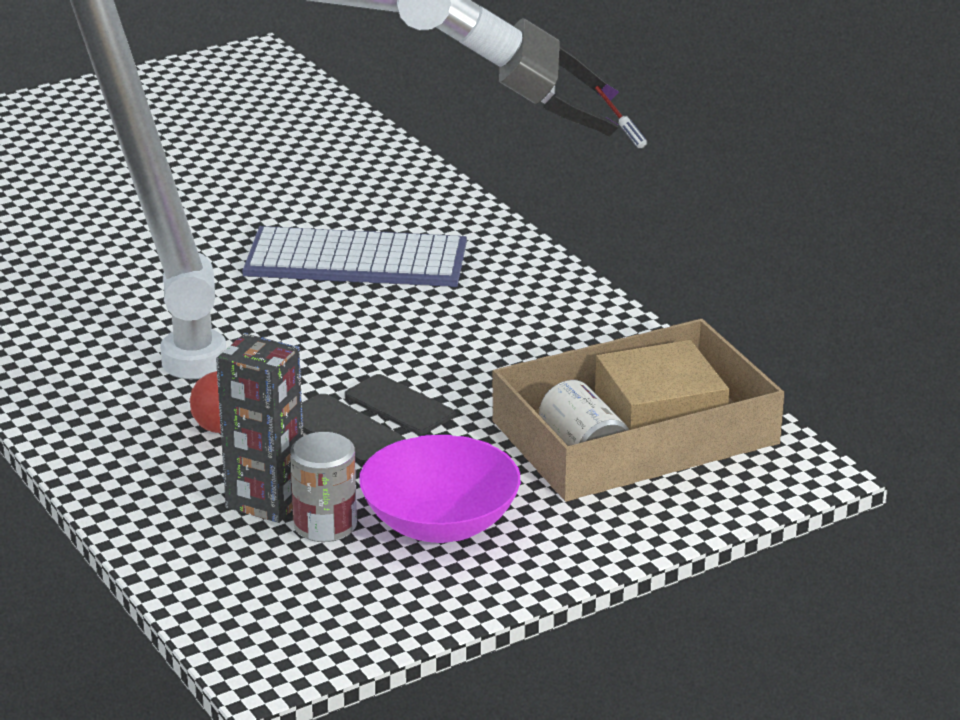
I'd like the distance from the camera to the box at x=658, y=383. Round it.
Answer: approximately 288 cm
please estimate depth for the spot at x=314, y=405
Round it.
Answer: approximately 296 cm
Which is at less depth: the spot at x=489, y=674 or the screwdriver at x=625, y=123?
Answer: the screwdriver at x=625, y=123
Judging by depth only, is the spot at x=701, y=486 nearer to the viewer than the spot at x=63, y=545?
Answer: yes
For this image, determine the depth of the phone at x=348, y=425. Round it.
Answer: approximately 292 cm
